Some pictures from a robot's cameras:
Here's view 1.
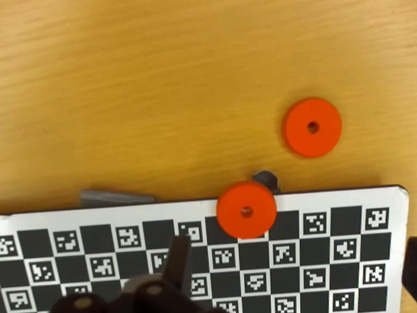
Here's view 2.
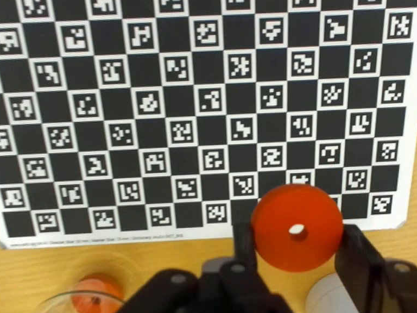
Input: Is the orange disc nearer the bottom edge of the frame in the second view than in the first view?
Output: yes
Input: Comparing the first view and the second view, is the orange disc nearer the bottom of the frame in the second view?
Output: yes
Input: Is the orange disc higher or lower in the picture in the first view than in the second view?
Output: higher
